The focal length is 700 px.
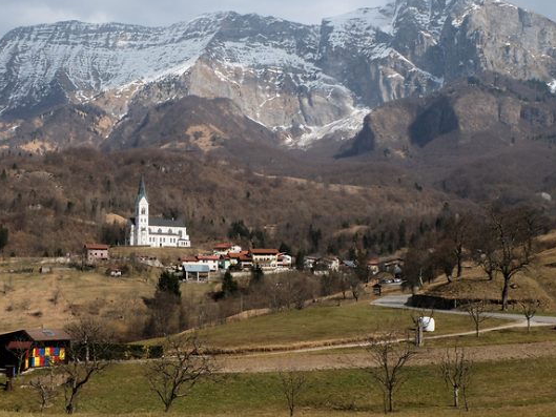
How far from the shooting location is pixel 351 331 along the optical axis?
6901 centimetres

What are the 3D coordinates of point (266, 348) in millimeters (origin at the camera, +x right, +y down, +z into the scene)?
(-1072, 12687, 64083)

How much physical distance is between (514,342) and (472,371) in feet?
31.0

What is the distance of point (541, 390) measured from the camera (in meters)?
42.1

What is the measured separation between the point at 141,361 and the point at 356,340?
19.8m

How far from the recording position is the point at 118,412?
44124mm

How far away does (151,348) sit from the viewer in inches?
2670

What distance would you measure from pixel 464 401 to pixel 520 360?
12718 millimetres

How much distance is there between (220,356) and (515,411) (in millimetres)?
33109

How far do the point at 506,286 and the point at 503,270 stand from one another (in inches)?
68.5

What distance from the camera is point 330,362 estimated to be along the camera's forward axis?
5513 cm

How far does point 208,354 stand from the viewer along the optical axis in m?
63.7

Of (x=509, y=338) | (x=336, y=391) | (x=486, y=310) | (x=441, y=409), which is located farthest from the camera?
(x=486, y=310)

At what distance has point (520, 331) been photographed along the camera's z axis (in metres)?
61.4

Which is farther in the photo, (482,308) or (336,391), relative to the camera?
(482,308)

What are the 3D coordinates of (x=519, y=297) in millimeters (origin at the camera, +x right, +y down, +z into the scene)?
(25994, 9594, 76861)

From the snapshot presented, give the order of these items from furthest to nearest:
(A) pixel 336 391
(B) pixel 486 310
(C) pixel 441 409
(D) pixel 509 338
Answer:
1. (B) pixel 486 310
2. (D) pixel 509 338
3. (A) pixel 336 391
4. (C) pixel 441 409

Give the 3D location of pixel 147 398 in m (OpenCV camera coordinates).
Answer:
(-9.15, 13.32, 49.21)

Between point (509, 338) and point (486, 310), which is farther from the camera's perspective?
point (486, 310)

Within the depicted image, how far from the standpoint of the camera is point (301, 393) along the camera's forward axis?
46.3 metres

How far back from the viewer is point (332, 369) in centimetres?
5284

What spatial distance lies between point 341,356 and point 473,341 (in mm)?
11115

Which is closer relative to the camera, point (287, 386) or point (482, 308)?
point (287, 386)
